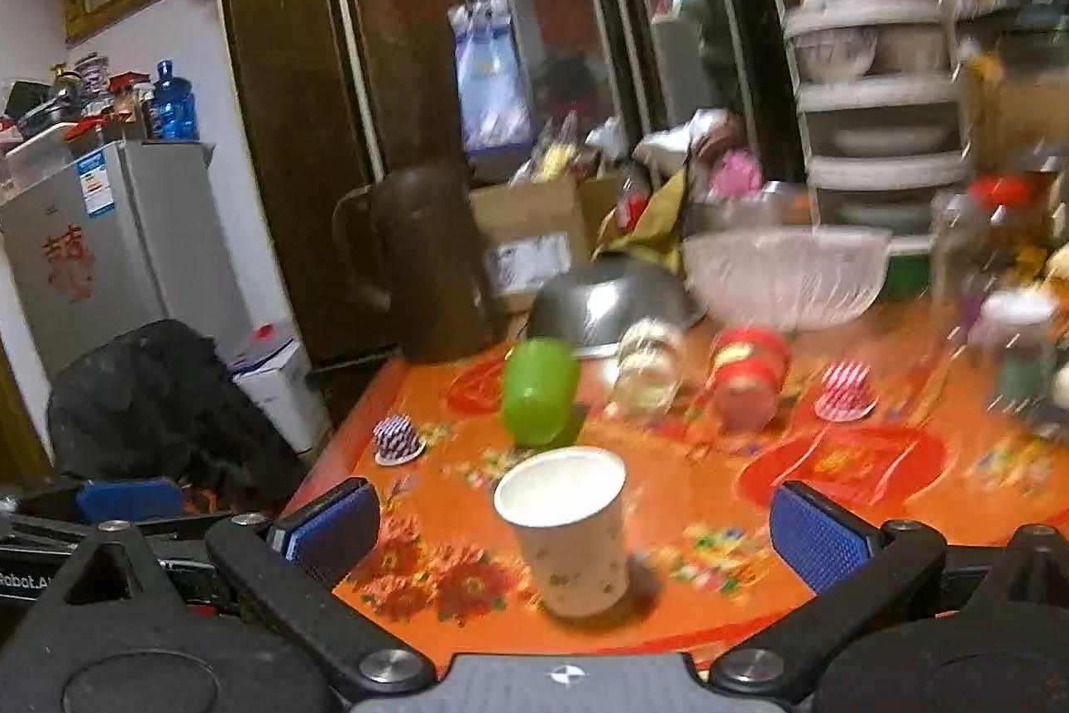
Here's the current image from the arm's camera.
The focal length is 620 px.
(1) With only a small cloth at hand, which would be easier to cover completely, the dark brown jug or the white paper cup?
Solution: the white paper cup
(2) With the dark brown jug in the right hand and the white paper cup in the left, each pinched across its width, which hand has the larger gap between its fingers, right arm or left arm?
Solution: right arm
(3) In OpenGL-style texture coordinates with v = 0 at the bottom of the image, which has the smaller v, the white paper cup or the dark brown jug?
Solution: the white paper cup
(4) Scanning upward from the bottom edge of the image, which of the white paper cup or the dark brown jug do you hit first?
Solution: the white paper cup
(5) Which of the white paper cup or the dark brown jug would a ball rolled straight from the camera at constant speed take longer to hit, if aimed at each in turn?
Solution: the dark brown jug
